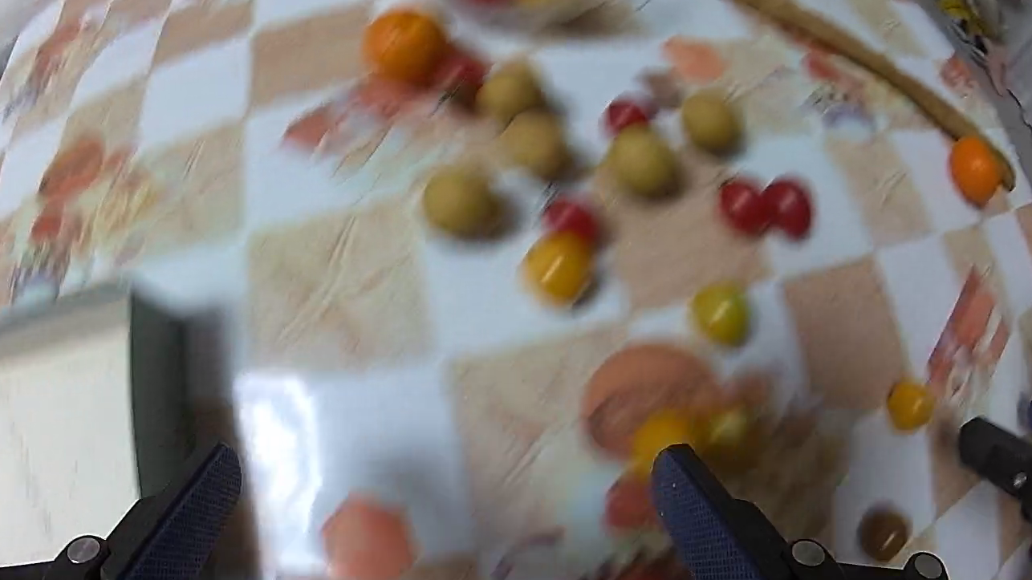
(1) From this photo, how wide is the yellow cherry tomato at [560, 259]?
A) 2.3 cm B) 11.2 cm C) 3.9 cm D) 6.6 cm
Solution: A) 2.3 cm
(2) Please report the distance between the lens and the yellow cherry tomato at [560, 259].
A) 14.8 cm B) 4.4 cm C) 8.0 cm
Solution: A) 14.8 cm
